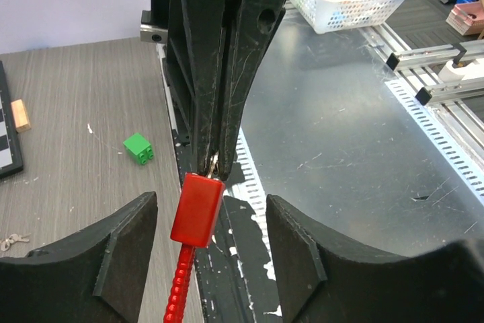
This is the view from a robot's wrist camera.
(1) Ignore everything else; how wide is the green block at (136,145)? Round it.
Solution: about 4 cm
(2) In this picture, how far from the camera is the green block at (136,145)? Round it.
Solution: about 49 cm
